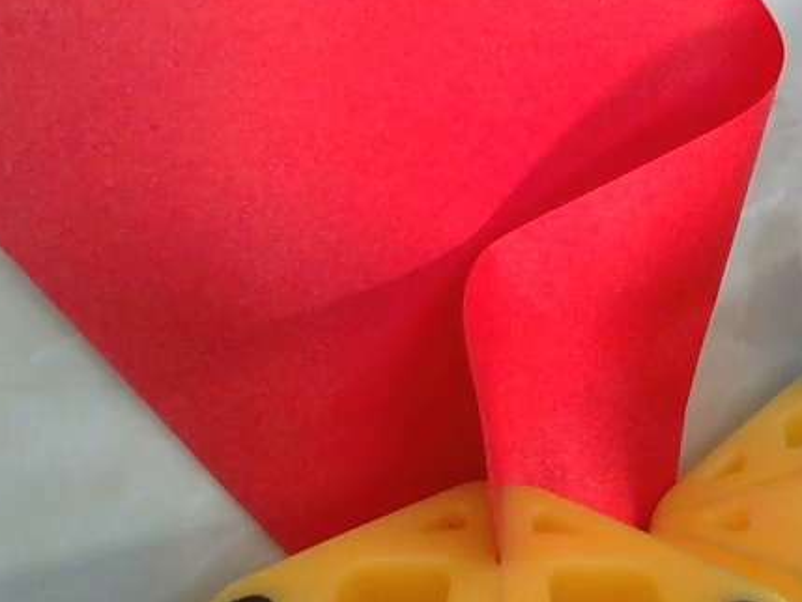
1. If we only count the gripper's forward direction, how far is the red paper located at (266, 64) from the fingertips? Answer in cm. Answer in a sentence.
Ignoring sideways offset, the red paper located at (266, 64) is ahead of the fingertips along the gripper's axis by 0.9 cm.
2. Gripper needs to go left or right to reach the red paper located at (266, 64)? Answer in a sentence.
Measured against the claw, the red paper located at (266, 64) lies left.
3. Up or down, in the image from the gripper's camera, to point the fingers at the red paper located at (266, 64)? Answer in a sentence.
To aim directly at the red paper located at (266, 64), the end effector must shift, in its own camera frame, up.
